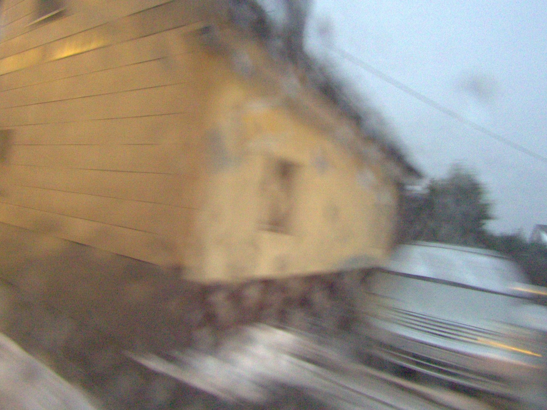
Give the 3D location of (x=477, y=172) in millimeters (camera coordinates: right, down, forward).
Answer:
(6750, -1022, 10827)

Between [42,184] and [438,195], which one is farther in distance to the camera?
[438,195]

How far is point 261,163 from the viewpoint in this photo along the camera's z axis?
3091mm

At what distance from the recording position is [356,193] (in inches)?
264

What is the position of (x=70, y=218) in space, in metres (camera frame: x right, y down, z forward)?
(-2.26, 0.14, 3.90)

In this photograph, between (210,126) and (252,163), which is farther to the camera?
(210,126)

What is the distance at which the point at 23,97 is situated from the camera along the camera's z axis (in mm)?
4843

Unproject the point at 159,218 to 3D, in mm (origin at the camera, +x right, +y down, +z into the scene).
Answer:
(-1001, 113, 3025)

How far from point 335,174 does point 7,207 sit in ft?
16.0

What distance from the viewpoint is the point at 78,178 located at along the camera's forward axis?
3.91 meters

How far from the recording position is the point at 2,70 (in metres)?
5.33

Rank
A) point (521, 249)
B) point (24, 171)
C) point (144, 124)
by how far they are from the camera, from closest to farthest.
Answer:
1. point (144, 124)
2. point (24, 171)
3. point (521, 249)

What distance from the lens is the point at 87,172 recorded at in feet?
12.4

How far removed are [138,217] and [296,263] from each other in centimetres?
244

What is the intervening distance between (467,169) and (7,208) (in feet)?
37.7

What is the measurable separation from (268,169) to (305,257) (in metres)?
2.22

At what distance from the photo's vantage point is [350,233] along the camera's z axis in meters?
6.62

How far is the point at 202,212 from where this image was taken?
3330 mm

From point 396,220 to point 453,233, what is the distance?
156 centimetres

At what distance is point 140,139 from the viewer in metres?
3.31

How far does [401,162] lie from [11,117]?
721 cm

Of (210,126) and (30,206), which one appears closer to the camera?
(210,126)

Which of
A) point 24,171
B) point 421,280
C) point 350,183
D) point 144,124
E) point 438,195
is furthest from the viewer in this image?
point 438,195
